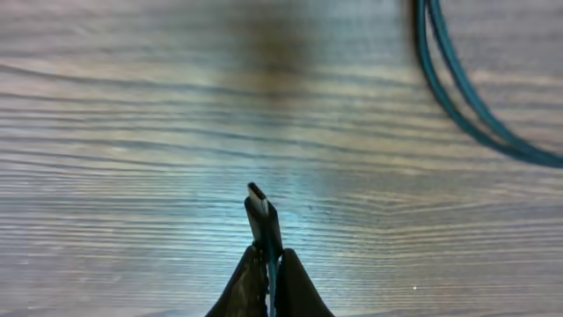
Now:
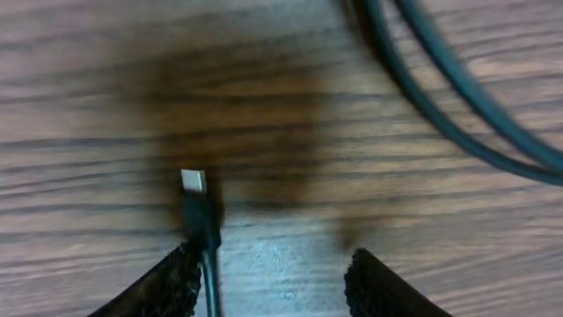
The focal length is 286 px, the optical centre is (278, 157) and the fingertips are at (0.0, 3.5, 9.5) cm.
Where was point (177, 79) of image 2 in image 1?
[287, 54]
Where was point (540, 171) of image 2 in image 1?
[509, 149]
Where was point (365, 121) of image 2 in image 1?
[401, 101]
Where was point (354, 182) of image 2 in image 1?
[387, 140]
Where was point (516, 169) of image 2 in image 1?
[493, 146]
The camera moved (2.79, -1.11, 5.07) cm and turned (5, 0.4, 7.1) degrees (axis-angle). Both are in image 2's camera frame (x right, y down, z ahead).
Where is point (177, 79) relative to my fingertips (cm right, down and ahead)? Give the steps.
Match in image 1: (287, 54)
Lens distortion: small
Without the rotation = (287, 54) rotated by (-5, -0.4, -7.1) degrees = (274, 81)
Disparity in x = 274 - 177 = 97 px
Pixels from centre = 274 - 278 = -4 px
Depth = (focal length * move right - pixels from centre * move ahead) / disparity = (286 * 2.79 - (-4) * 5.07) / 97 = (797.94 - (-20.28)) / 97 = 818.22 / 97 = 8.4 cm
Right of the camera = (x - centre x) * depth / focal length = (177 - 278) * 8.4 / 286 = -3.0 cm
Down from the camera = (y - centre y) * depth / focal length = (79 - 157) * 8.4 / 286 = -2.3 cm
From the fingertips = (right, down, depth) - fingertips = (-3.0, -2.3, 8.4) - (0.0, 3.5, 9.5) = (-3.0, -5.8, -1.1) cm
Between the fingers? no
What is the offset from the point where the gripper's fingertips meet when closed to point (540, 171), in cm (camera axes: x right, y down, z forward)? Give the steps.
Match in image 1: (509, 149)
Lens distortion: small
Without the rotation = (509, 149) rotated by (-5, -0.4, -7.1) degrees = (504, 146)
Disparity in x = 504 - 540 = -36 px
Pixels from centre = 504 - 278 = 226 px
Depth = (focal length * move right - pixels from centre * move ahead) / disparity = (286 * 2.79 - 226 * 5.07) / (-36) = (797.94 - 1145.82) / (-36) = -347.88 / (-36) = 9.7 cm
Right of the camera = (x - centre x) * depth / focal length = (540 - 278) * 9.7 / 286 = 8.9 cm
Down from the camera = (y - centre y) * depth / focal length = (171 - 157) * 9.7 / 286 = 0.5 cm
From the fingertips = (right, down, depth) - fingertips = (8.9, 0.5, 9.7) - (0.0, 3.5, 9.5) = (8.9, -3.0, 0.2) cm
Between the fingers? no
